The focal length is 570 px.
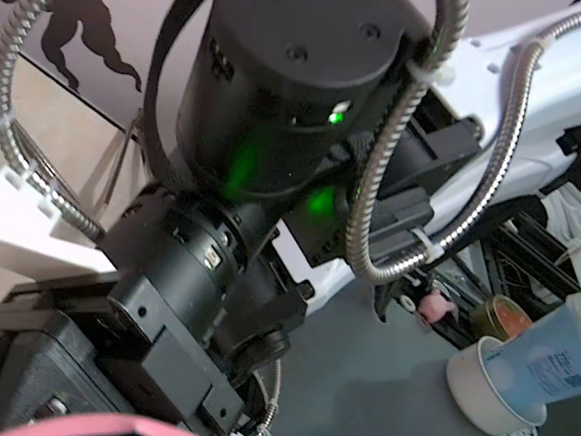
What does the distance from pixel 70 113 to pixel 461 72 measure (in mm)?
452

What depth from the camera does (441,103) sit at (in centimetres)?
29.1

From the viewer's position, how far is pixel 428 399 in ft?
2.609

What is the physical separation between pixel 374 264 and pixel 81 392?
136 millimetres

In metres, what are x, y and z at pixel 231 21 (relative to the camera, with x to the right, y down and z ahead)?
(-0.020, -0.057, 0.189)

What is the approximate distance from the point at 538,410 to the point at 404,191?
2.102 ft

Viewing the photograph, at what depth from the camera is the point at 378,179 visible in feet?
0.772

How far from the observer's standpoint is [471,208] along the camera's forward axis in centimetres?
29.6

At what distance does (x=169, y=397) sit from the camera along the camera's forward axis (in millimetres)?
178

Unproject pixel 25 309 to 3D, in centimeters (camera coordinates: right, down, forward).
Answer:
(-9.8, 3.1, 19.7)

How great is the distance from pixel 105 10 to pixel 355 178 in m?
0.532

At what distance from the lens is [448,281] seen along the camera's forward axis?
1.056 m

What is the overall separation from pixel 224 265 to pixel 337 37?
0.084m

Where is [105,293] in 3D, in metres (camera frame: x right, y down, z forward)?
(-0.060, 0.023, 0.183)

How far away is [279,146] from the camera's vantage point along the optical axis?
0.208 meters

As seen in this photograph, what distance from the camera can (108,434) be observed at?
0.069 m

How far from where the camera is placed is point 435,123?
291 mm
